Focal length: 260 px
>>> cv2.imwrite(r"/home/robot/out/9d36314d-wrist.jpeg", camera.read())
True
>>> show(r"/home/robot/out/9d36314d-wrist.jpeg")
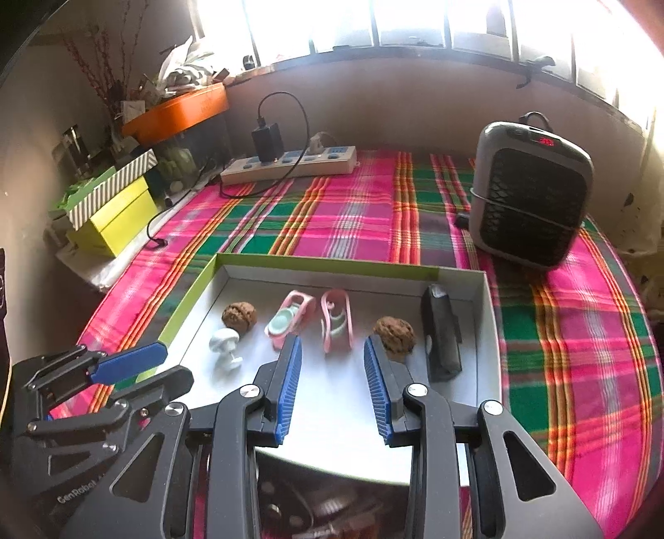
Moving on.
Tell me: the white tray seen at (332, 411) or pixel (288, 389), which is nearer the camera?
pixel (288, 389)
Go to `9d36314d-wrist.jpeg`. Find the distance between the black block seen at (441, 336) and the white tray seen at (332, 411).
0.086 m
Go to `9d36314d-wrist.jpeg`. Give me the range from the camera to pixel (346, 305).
0.190 m
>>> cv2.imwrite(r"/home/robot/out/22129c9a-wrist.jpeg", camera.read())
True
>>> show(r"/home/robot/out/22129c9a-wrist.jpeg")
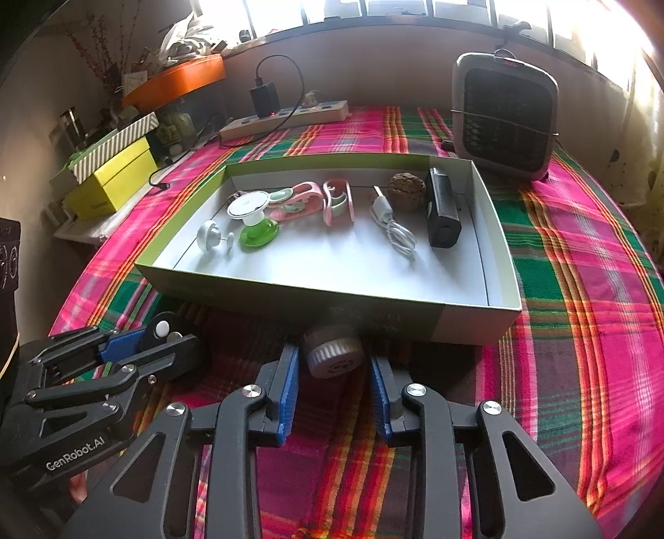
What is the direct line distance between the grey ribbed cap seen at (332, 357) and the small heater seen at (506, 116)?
0.262 m
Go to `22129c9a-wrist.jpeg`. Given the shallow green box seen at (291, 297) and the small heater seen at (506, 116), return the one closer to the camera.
the shallow green box
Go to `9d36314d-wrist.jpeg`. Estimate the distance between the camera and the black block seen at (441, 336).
0.148 m
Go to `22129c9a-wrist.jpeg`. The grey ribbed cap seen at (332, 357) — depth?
0.102 m
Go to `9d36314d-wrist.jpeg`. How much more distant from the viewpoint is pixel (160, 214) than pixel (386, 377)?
0.331 m
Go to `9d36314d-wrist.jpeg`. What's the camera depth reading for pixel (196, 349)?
0.199 m
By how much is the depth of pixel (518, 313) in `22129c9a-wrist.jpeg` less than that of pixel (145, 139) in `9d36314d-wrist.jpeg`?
0.314 m
